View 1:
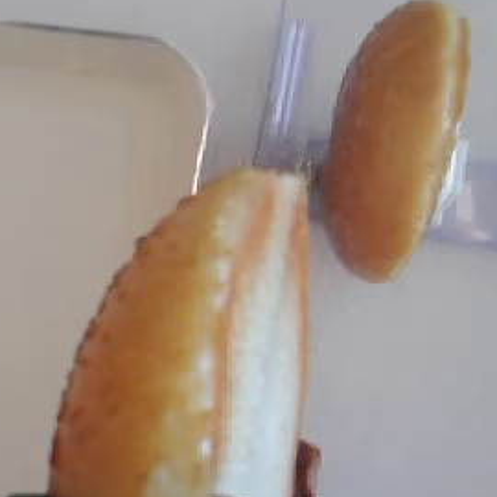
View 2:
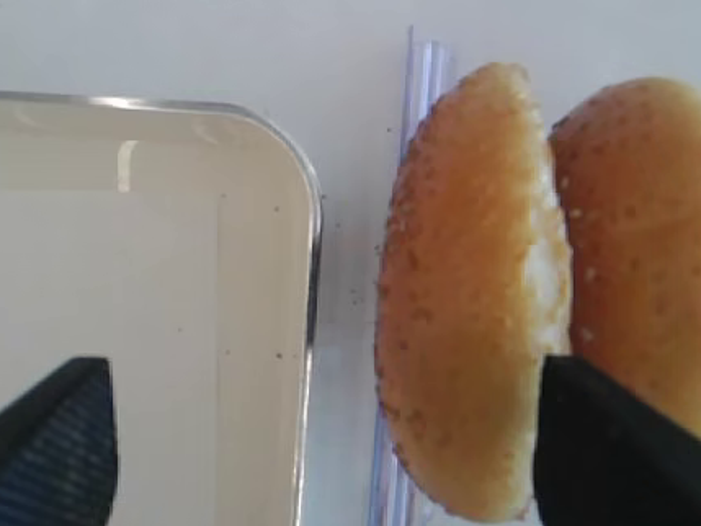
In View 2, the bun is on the right.
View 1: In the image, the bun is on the right.
